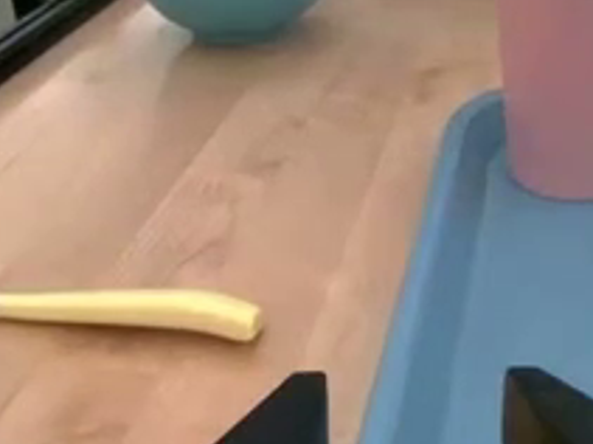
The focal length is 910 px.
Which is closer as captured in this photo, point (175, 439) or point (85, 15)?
point (175, 439)

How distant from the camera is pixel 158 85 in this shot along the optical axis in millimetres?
556

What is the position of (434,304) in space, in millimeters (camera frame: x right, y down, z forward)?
(49, 30, 325)

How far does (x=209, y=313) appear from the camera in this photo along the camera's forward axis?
33.4 centimetres

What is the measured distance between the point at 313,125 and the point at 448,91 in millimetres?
86

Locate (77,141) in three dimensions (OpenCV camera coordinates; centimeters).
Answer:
(-11.8, -4.3, 49.7)

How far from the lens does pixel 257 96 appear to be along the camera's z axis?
53.3 centimetres

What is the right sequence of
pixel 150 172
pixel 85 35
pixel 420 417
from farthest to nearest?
pixel 85 35 > pixel 150 172 > pixel 420 417

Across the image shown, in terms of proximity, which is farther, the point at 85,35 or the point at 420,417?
the point at 85,35

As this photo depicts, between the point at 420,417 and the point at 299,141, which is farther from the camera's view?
the point at 299,141

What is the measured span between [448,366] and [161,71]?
33.1 centimetres

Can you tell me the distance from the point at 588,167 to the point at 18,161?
287 mm

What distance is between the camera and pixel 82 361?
1.104 ft

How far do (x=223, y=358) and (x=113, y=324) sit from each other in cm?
5.0

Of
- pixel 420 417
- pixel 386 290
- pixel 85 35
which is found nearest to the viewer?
pixel 420 417

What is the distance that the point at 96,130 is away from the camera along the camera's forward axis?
0.51 meters

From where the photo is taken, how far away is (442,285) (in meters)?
0.34

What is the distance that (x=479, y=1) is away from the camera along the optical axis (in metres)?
0.65

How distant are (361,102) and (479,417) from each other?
25.7cm

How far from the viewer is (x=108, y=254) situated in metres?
0.40

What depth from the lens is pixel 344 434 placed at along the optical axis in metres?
0.29

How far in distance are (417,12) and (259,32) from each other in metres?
0.12

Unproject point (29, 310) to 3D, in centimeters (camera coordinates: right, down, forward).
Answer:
(-10.4, 3.5, 35.6)
